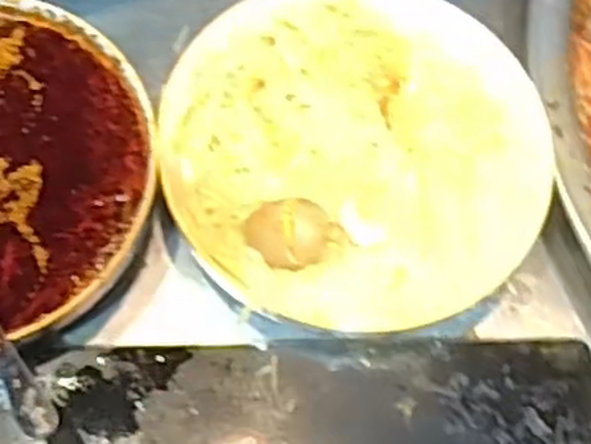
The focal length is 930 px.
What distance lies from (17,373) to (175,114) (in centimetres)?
18.4

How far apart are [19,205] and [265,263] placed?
0.484 feet

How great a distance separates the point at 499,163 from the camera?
56.8cm

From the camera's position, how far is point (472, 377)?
1.780 feet

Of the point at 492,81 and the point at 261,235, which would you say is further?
the point at 492,81

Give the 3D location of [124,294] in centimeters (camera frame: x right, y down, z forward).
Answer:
(-10.6, 4.5, 57.4)

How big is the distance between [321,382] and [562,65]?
25.8 centimetres

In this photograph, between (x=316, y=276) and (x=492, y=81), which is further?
(x=492, y=81)

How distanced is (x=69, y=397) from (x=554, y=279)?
30.5cm

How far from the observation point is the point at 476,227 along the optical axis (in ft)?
1.814

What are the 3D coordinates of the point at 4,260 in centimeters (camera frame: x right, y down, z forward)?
(-16.5, 2.2, 51.7)

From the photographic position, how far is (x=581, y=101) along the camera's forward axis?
0.596 m

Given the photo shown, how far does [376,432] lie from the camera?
1.719 feet

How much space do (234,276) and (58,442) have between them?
5.19 inches

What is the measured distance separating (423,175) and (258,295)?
132mm

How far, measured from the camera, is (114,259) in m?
0.515

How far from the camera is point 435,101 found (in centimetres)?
58.8

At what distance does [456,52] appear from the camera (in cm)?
59.1

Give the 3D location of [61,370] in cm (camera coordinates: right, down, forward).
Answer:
(-13.3, 8.4, 52.3)

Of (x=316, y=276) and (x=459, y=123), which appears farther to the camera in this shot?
(x=459, y=123)

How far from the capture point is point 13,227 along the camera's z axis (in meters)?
0.526
